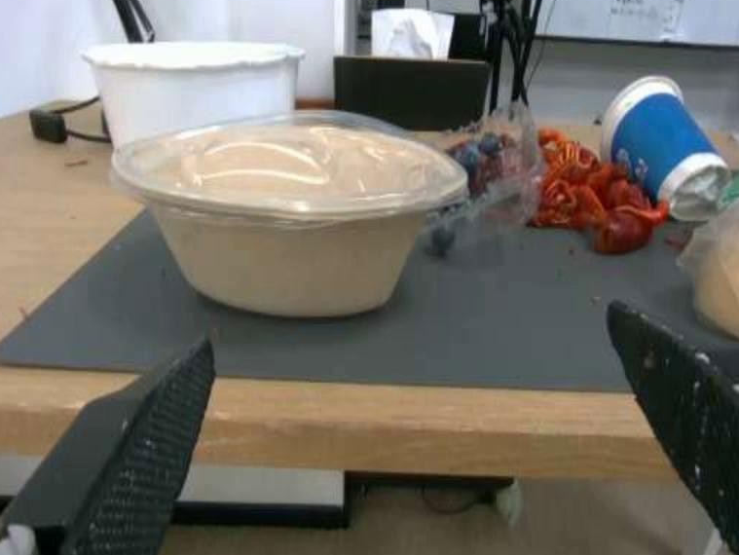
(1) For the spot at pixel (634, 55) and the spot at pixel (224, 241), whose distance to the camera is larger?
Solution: spot at pixel (634, 55)
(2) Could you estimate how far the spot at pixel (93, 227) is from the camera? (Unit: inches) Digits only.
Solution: 15.5
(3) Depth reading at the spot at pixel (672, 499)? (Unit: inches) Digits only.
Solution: 49.4
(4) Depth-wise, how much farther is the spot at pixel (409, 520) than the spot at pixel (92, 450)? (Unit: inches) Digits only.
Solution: 42.6
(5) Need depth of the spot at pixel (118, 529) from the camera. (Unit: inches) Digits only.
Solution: 3.0
